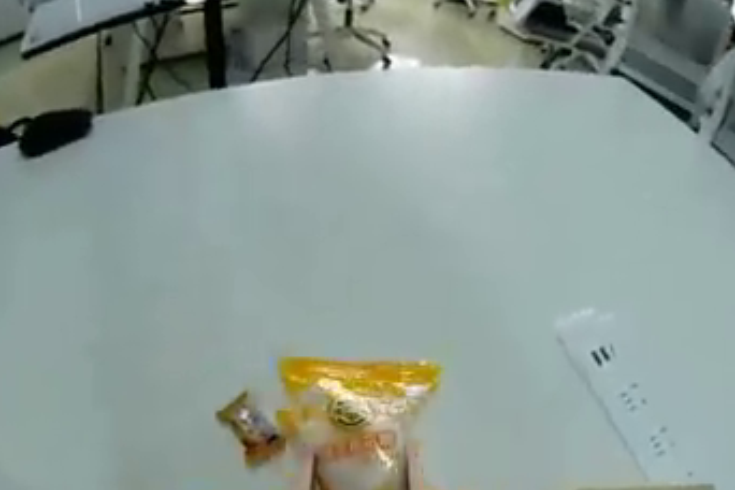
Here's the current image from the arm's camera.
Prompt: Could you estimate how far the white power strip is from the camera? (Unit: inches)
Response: The white power strip appears at a camera distance of 12.6 inches.

